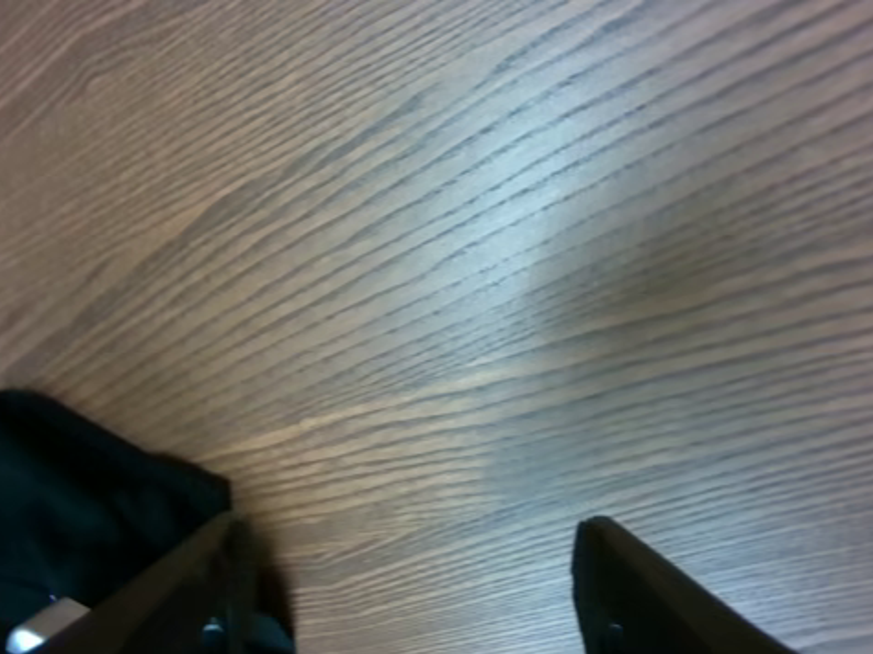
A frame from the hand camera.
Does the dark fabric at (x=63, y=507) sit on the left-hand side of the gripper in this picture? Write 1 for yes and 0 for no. 1
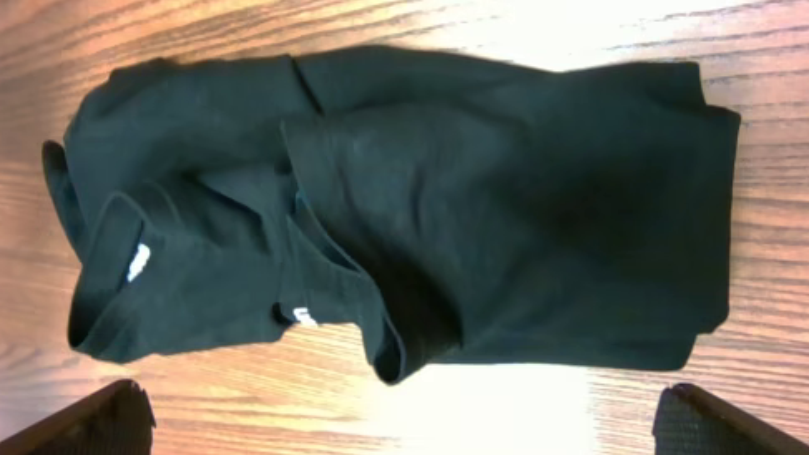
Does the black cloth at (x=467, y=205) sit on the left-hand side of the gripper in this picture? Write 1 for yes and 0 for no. 0
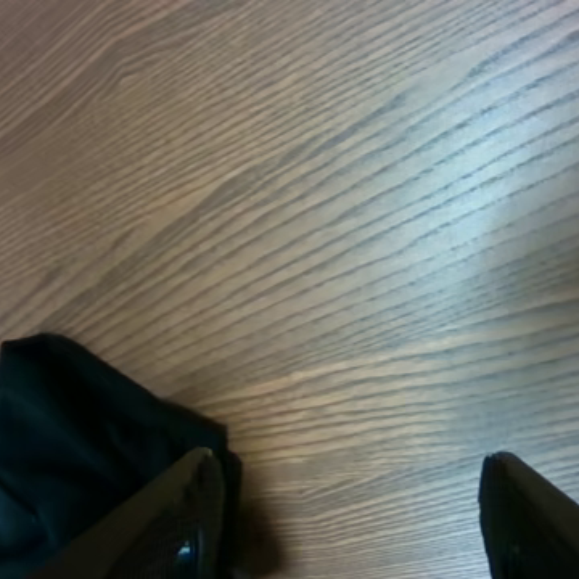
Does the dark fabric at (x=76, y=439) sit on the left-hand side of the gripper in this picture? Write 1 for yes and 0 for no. 1
